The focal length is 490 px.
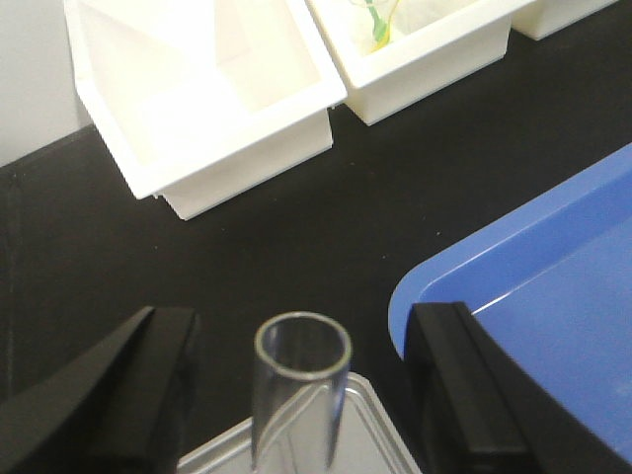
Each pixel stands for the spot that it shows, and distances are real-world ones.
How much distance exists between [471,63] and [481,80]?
0.019m

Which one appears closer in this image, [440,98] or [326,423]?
[326,423]

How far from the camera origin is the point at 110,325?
32.2cm

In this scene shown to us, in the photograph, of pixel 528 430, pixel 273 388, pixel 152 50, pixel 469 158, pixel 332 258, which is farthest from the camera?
pixel 152 50

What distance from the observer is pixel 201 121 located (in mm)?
447

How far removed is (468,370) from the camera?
0.289 feet

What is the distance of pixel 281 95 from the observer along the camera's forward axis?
1.293 feet

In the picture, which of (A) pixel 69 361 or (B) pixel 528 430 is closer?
(B) pixel 528 430

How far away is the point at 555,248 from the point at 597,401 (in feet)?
0.246

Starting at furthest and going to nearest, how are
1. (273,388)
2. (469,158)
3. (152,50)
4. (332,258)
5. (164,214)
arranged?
(152,50), (164,214), (469,158), (332,258), (273,388)

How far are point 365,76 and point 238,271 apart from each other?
15.4cm

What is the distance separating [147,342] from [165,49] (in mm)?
427

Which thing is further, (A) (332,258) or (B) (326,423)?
(A) (332,258)

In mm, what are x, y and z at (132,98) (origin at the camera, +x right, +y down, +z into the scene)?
(-144, -99, 410)

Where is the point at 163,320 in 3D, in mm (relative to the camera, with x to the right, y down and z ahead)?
(-31, 23, 108)

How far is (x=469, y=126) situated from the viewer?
362 mm

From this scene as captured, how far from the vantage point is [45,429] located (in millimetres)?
68

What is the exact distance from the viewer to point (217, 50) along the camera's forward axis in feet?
1.588

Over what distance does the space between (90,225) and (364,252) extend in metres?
0.231

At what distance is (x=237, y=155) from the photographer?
1.076ft

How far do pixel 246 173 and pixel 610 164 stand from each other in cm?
22.0

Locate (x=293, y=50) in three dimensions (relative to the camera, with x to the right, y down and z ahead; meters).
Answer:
(-0.009, -0.120, 0.355)

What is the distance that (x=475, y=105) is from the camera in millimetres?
375
